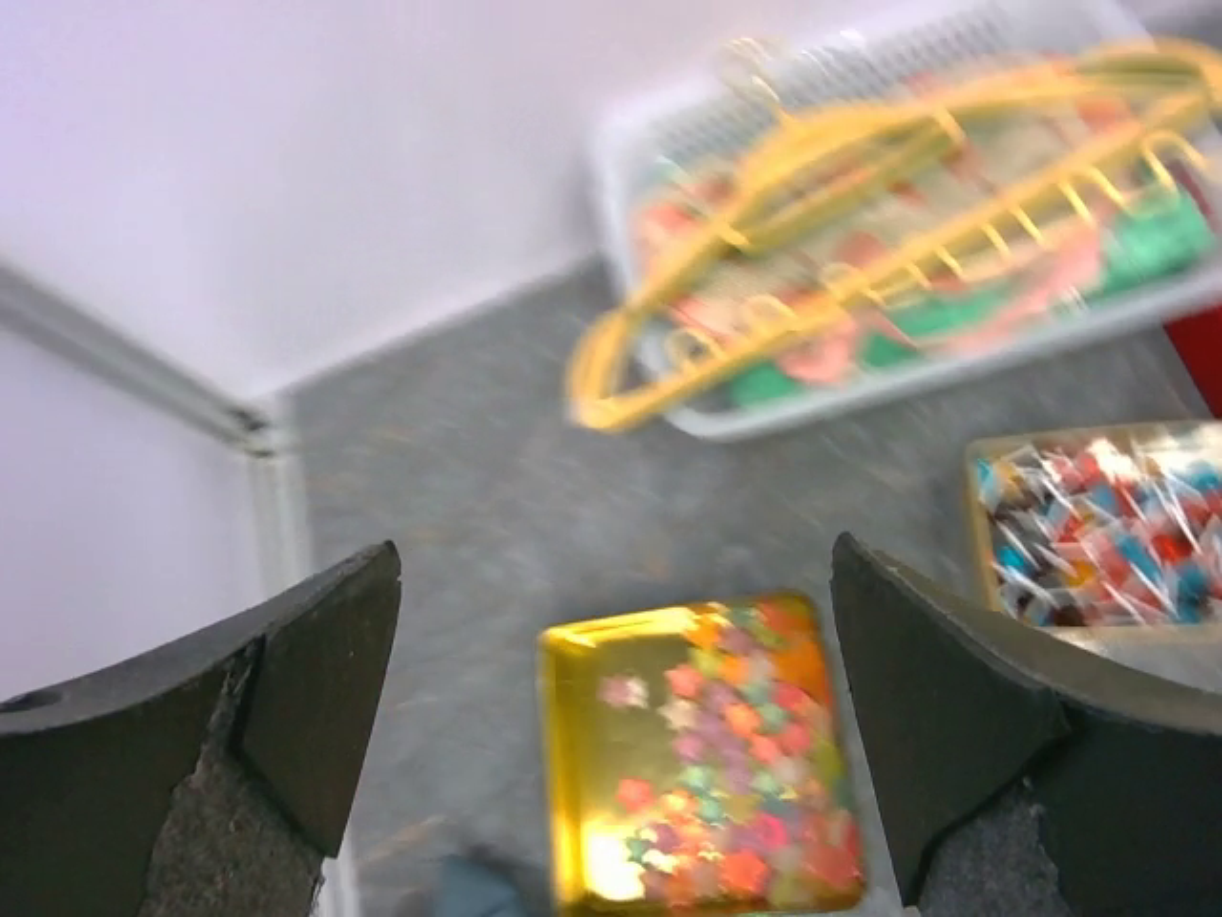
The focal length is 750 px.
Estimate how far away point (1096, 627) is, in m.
0.45
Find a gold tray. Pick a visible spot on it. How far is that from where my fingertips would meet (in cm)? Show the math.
Where the fingertips would meet: pixel (614, 555), depth ~ 14.9 cm
Gold tray: pixel (697, 782), depth ~ 46.8 cm
Ahead = object depth - fingertip depth = 46.8 - 14.9 = 31.9 cm
Right of the fingertips ~ 4.9 cm
Down from the fingertips ~ 18.3 cm
Total distance = sqrt(ahead**2 + right**2 + down**2) = sqrt(31.9**2 + 4.9**2 + 18.3**2) = 37.1 cm
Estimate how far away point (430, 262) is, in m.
0.58
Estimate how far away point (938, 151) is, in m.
0.47
